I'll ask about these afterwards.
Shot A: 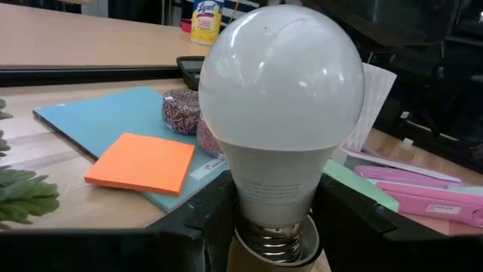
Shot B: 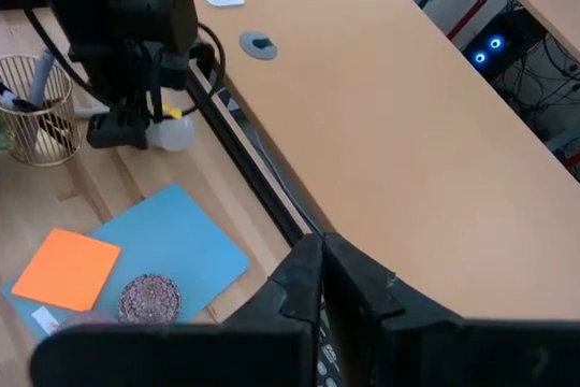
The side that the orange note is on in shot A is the left.
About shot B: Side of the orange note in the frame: left.
